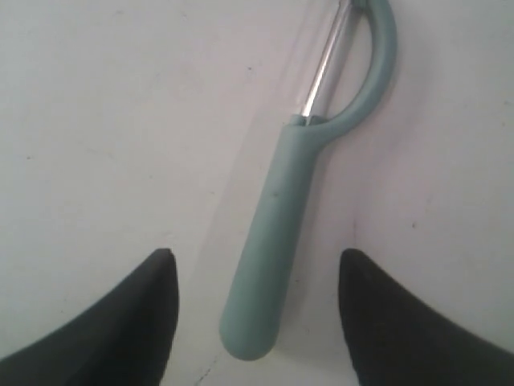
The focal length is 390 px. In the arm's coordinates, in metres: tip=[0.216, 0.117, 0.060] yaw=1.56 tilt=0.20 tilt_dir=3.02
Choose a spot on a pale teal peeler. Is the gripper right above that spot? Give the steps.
Pale teal peeler: pixel (281, 218)
Where the gripper would land: (250, 239)
Error right in the image ≈ 0.012 m
Error up in the image ≈ 0.010 m
Image right, in the arm's axes = (cos(yaw), sin(yaw)) = (cos(1.56), sin(1.56)) = (0.011, 1.000)
Image up, in the arm's axes = (-sin(yaw), cos(yaw)) = (-1.000, 0.011)
Move = error right · image right + error up · image up = 0.012 · (0.011, 1.000) + 0.010 · (-1.000, 0.011) = (-0.010, 0.012) m
New position = tip + move = (0.216, 0.117) + (-0.010, 0.012) = (0.206, 0.129) m
Length of the move = √((-0.010)² + 0.012²) = 0.016 m
Lined up (within 0.02 m)? 0.016 < 0.02, so yes
